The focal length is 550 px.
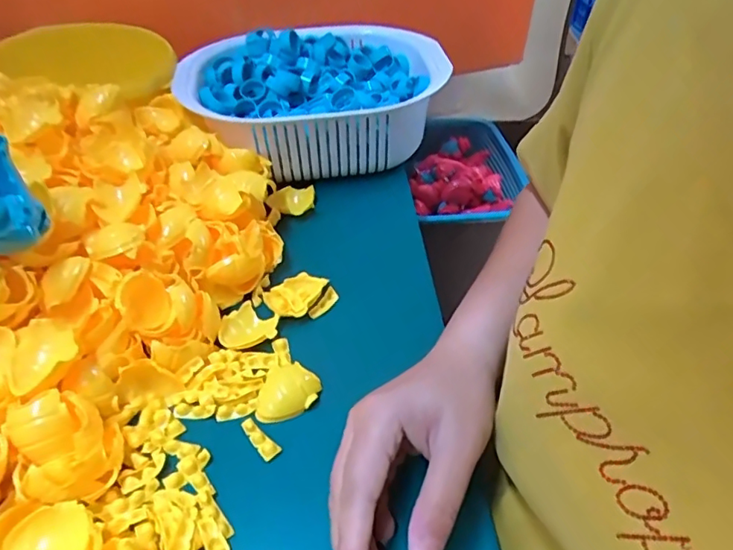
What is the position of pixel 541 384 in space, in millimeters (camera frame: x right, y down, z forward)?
(82, 51, 253)

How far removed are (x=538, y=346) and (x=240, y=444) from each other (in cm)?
19.9

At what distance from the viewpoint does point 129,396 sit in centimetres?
36.1

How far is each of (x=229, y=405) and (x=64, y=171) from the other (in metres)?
0.220

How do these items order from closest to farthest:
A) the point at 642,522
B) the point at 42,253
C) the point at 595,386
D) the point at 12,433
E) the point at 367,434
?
1. the point at 642,522
2. the point at 595,386
3. the point at 367,434
4. the point at 12,433
5. the point at 42,253

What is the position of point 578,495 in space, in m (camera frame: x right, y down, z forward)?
(0.093, 0.096, 0.238)

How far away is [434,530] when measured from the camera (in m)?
0.260

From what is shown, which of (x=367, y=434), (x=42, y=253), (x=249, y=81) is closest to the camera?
(x=367, y=434)

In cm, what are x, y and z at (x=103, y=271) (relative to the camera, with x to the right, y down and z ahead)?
(-17.7, -0.2, 36.6)

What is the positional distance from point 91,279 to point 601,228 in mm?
311

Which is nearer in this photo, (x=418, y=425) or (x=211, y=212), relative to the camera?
(x=418, y=425)

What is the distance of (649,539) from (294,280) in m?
0.298

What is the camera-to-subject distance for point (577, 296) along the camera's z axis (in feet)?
0.795

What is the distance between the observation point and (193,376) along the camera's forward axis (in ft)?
1.212

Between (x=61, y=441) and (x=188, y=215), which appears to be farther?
(x=188, y=215)

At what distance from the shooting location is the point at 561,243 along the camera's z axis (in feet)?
0.862

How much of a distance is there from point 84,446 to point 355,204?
1.045 ft

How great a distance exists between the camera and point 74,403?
31.6 cm

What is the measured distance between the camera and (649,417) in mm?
212

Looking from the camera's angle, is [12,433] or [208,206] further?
[208,206]

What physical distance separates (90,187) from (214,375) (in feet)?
0.582

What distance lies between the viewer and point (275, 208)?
49.7 cm

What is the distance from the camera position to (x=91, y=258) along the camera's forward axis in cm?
36.6
